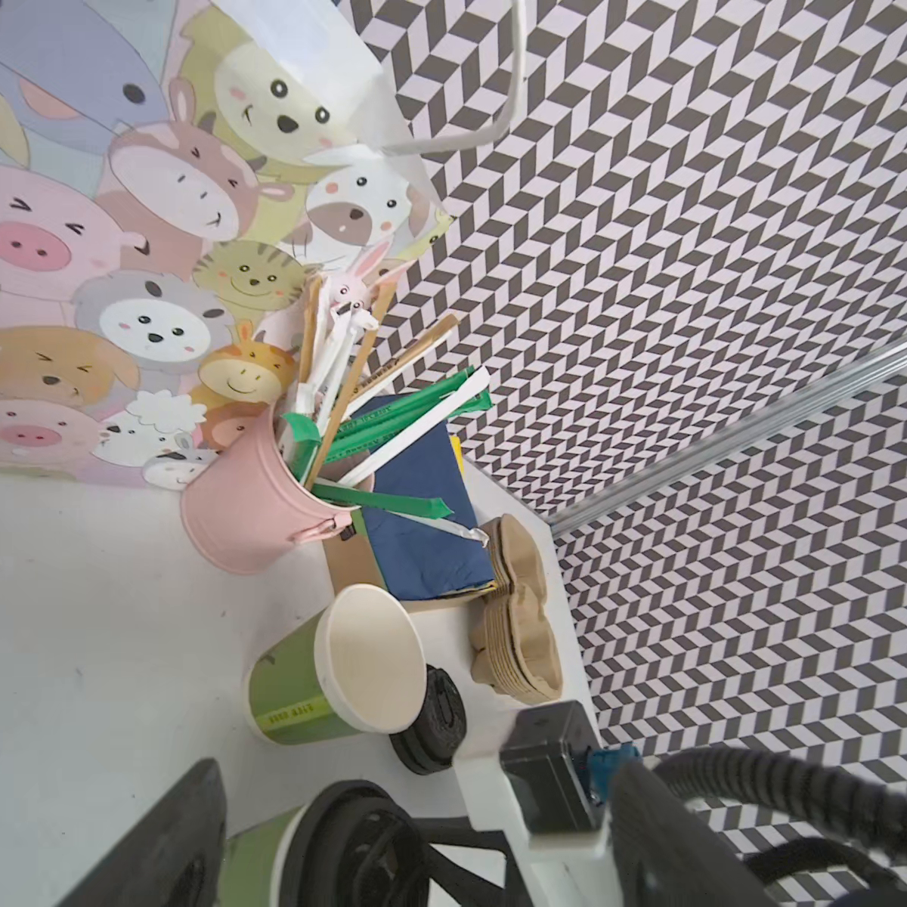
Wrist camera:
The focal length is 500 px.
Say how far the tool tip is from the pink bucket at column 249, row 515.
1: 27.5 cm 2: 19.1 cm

1

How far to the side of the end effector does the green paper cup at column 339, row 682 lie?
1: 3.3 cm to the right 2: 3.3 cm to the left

2

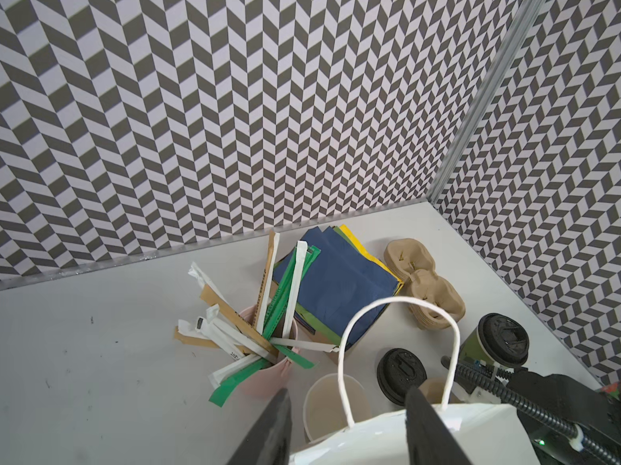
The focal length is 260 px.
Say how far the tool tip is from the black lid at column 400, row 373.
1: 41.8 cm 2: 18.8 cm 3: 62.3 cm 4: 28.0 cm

1

